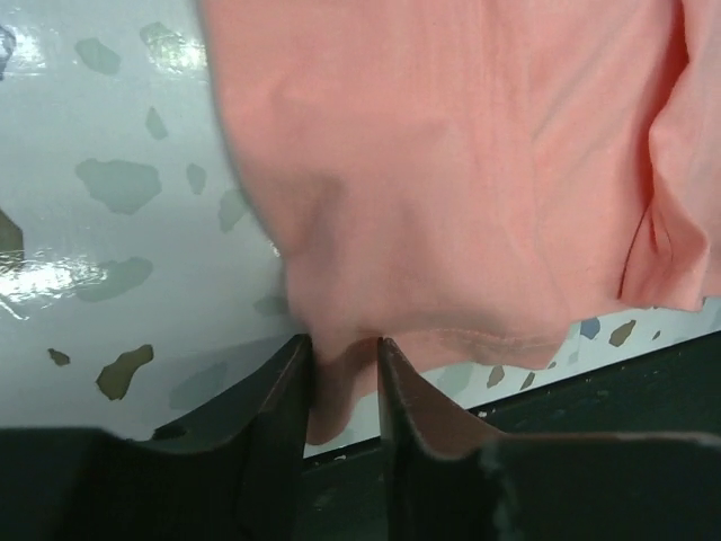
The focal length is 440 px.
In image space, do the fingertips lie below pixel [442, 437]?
no
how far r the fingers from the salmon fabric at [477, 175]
2.9in
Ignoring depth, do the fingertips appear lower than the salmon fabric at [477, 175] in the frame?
yes
